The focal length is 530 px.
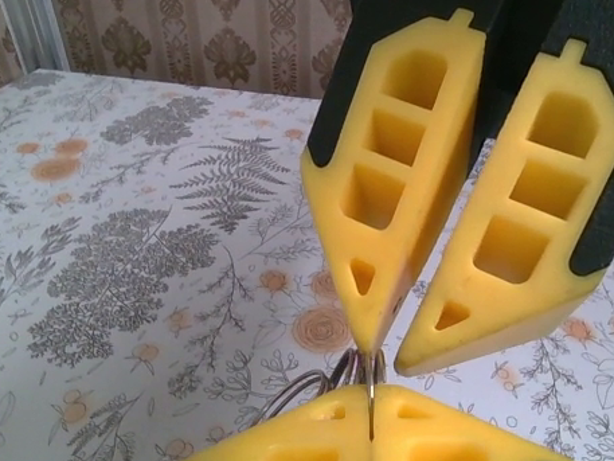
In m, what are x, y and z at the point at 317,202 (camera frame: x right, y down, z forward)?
(0.002, -0.005, 0.102)

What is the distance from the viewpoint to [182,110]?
23.12 inches

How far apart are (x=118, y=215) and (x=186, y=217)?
5.3 cm

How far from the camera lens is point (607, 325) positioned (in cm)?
32.4

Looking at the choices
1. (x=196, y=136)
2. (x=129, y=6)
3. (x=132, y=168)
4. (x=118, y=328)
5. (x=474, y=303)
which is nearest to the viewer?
(x=474, y=303)

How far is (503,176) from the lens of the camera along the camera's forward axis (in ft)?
0.291

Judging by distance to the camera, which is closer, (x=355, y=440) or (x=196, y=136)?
(x=355, y=440)

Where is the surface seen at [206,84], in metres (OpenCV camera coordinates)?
(-0.132, -0.194, 0.705)

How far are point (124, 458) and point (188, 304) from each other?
0.106 metres

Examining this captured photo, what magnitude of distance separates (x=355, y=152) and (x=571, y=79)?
1.60 inches

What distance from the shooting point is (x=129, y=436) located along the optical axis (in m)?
0.276

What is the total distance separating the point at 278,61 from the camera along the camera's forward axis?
0.658m

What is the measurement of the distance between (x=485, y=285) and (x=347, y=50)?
5.3 cm

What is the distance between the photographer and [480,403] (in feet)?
0.927

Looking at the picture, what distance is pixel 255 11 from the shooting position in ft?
2.064

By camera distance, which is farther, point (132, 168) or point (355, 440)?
point (132, 168)

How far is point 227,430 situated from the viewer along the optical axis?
27.7cm

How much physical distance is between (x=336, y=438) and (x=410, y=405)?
0.59 inches

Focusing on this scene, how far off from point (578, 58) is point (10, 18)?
2.503ft

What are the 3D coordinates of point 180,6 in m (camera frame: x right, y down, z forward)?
(-0.154, -0.275, 0.650)

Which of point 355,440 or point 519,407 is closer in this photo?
point 355,440

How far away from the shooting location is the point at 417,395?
0.083 metres

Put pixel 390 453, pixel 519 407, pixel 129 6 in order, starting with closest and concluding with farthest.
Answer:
pixel 390 453 → pixel 519 407 → pixel 129 6
